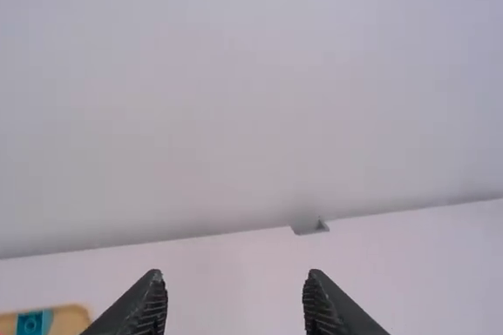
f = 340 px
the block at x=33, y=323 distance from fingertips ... 17.4 inches
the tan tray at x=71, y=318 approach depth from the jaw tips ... 9.5 inches
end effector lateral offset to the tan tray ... 8.3 inches left
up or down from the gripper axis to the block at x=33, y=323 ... down
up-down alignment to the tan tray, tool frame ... 12.0 inches down
